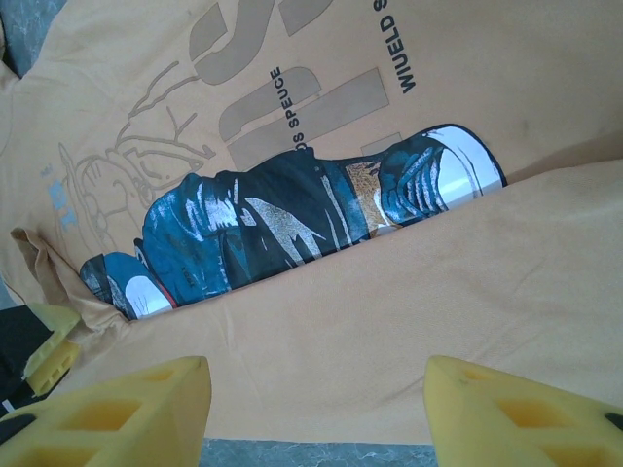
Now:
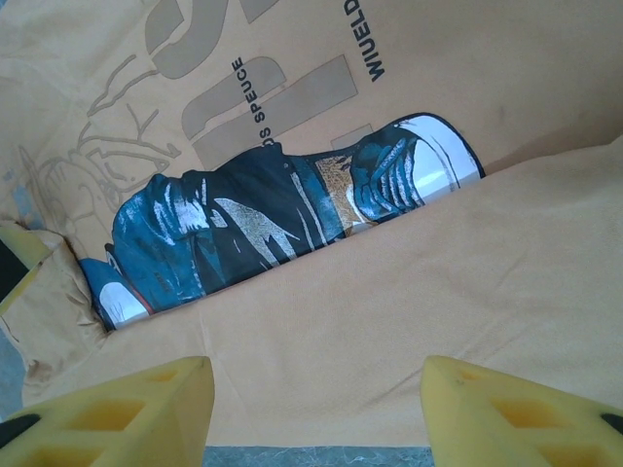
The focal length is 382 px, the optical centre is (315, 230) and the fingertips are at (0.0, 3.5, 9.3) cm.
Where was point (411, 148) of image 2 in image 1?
[437, 156]
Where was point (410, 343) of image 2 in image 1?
[428, 343]
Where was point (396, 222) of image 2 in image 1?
[420, 225]
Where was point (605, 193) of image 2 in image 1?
[621, 204]
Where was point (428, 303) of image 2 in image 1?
[447, 304]
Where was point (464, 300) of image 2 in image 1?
[483, 302]
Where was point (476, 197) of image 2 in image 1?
[498, 205]
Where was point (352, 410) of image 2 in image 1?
[367, 406]
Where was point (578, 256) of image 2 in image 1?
[594, 263]
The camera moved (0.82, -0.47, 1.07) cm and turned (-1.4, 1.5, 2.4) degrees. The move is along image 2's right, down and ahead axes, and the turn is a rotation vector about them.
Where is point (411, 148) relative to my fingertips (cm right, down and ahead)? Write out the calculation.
In image 1: (437, 156)
Lens distortion: small, but the parallax is too slight for a reliable depth
Depth ≈ 15.2 cm
Right of the camera = (x − centre x) × depth / focal length = (411 − 315) × 15.2 / 382 = 3.8 cm
Down from the camera = (y − centre y) × depth / focal length = (148 − 230) × 15.2 / 382 = -3.3 cm
Offset = (right, down, depth) − fingertips = (3.8, -3.3, 15.2) − (0.0, 3.5, 9.3) = (3.8, -6.8, 5.9) cm
Between the fingers? no
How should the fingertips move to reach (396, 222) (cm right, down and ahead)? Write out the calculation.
In image 1: (420, 225)
Lens distortion: small
Corrected for the turn = (420, 225) rotated by (1.4, -1.5, -2.4) degrees = (409, 212)
Shift in x = 409 − 396 = 13 px
Pixels from centre = 409 − 315 = 94 px
Depth = (focal length × move right − pixels from centre × move ahead) / shift = (382 × 0.82 − 94 × 1.07) / 13 = (313.24 − 100.58) / 13 = 212.66 / 13 = 16.4 cm
Right of the camera = (x − centre x) × depth / focal length = (396 − 315) × 16.4 / 382 = 3.5 cm
Down from the camera = (y − centre y) × depth / focal length = (222 − 230) × 16.4 / 382 = -0.3 cm
Offset = (right, down, depth) − fingertips = (3.5, -0.3, 16.4) − (0.0, 3.5, 9.3) = (3.5, -3.8, 7.1) cm
Between the fingers? no
